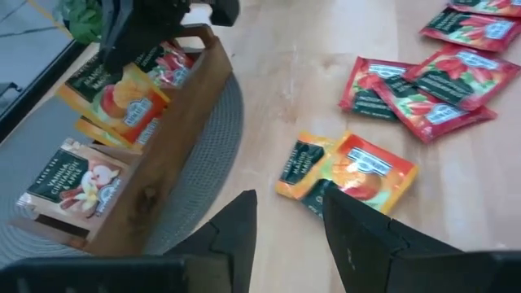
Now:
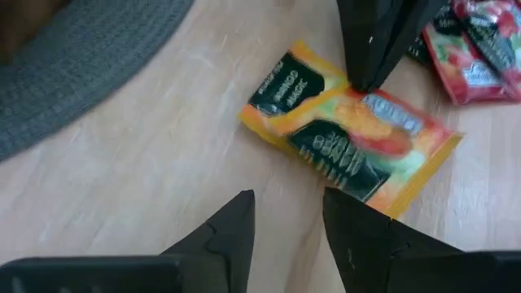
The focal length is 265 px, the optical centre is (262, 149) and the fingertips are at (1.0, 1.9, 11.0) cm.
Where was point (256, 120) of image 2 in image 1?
[284, 189]
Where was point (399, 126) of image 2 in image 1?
[372, 172]
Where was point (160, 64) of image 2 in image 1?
[229, 184]
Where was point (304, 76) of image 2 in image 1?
[310, 153]
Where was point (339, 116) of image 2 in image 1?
[333, 174]
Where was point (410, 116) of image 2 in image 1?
[381, 161]
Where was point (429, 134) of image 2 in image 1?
[394, 173]
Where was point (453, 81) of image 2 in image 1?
[418, 126]
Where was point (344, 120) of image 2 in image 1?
[336, 176]
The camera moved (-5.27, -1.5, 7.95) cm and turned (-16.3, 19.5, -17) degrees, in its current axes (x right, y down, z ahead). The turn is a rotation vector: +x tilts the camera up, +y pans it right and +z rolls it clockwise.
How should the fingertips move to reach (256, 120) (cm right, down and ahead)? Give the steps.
Match in image 1: (284, 189)
Lens distortion: small
Corrected for the turn = (284, 189) rotated by (16.3, -19.5, 17) degrees = (191, 105)
Parallax in x = 191 - 256 = -65 px
Pixels from centre = 191 - 262 = -71 px
Depth = (focal length × move right - pixels from centre × move ahead) / parallax = (265 × (-5.27) - (-71) × 7.95) / (-65) = (-1396.55 - (-564.45)) / (-65) = -832.1 / (-65) = 12.8 cm
Right of the camera = (x - centre x) × depth / focal length = (256 - 262) × 12.8 / 265 = -0.3 cm
Down from the camera = (y - centre y) × depth / focal length = (120 - 149) × 12.8 / 265 = -1.4 cm
Offset = (right, down, depth) - fingertips = (-0.3, -1.4, 12.8) - (1.0, 1.9, 11.0) = (-1.3, -3.3, 1.8) cm
Between the fingers? no
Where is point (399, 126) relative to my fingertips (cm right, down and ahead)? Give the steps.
Match in image 1: (372, 172)
Lens distortion: small
Corrected for the turn = (372, 172) rotated by (16.3, -19.5, 17) degrees = (277, 114)
Parallax in x = 277 - 399 = -122 px
Pixels from centre = 277 - 262 = 15 px
Depth = (focal length × move right - pixels from centre × move ahead) / parallax = (265 × (-5.27) - 15 × 7.95) / (-122) = (-1396.55 - 119.25) / (-122) = -1515.8 / (-122) = 12.4 cm
Right of the camera = (x - centre x) × depth / focal length = (399 - 262) × 12.4 / 265 = 6.4 cm
Down from the camera = (y - centre y) × depth / focal length = (126 - 149) × 12.4 / 265 = -1.1 cm
Offset = (right, down, depth) - fingertips = (6.4, -1.1, 12.4) - (1.0, 1.9, 11.0) = (5.4, -3.0, 1.4) cm
Between the fingers? no
